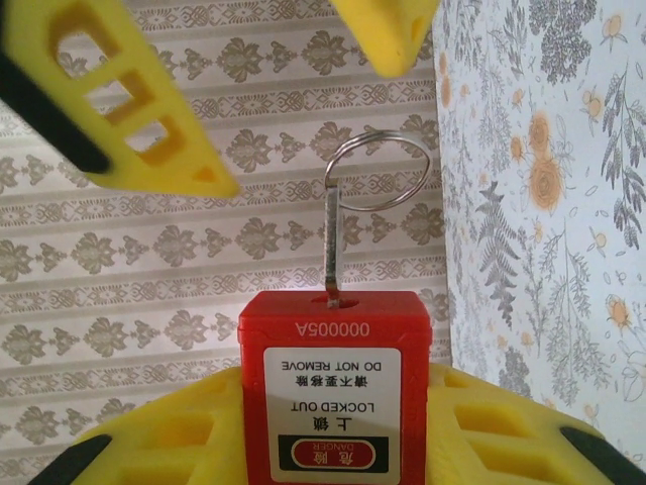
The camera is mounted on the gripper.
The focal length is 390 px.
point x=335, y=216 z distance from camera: 8.6 cm
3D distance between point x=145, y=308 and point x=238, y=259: 17.7 cm
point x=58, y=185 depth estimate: 62.9 cm
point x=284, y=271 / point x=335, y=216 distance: 57.1 cm
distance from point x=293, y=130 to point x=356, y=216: 17.1 cm
